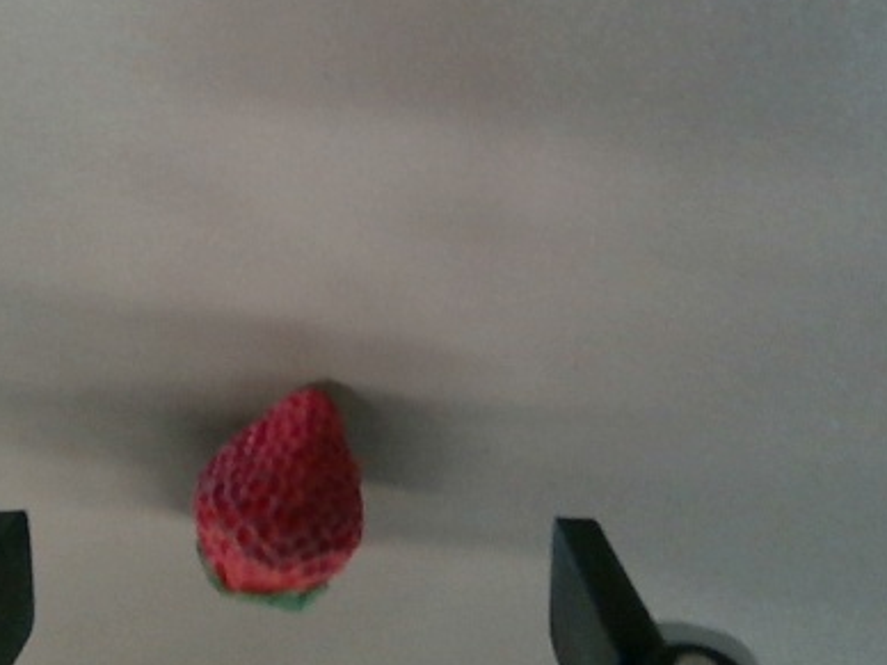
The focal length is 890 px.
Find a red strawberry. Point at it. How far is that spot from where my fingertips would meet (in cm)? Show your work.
Where the fingertips would meet: pixel (299, 533), depth ≈ 16.4 cm
Red strawberry: pixel (277, 494), depth ≈ 15.6 cm
Forward = object depth - fingertip depth = 15.6 - 16.4 = -0.8 cm
Right of the fingertips ≈ -0.3 cm
Down from the fingertips ≈ -1.0 cm
Total distance = sqrt(forward^2 + right^2 + down^2) = sqrt((-0.8)^2 + (-0.3)^2 + (-1.0)^2) = 1.3 cm
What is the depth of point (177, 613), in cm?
19.8
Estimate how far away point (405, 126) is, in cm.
15.2
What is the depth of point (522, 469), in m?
0.179
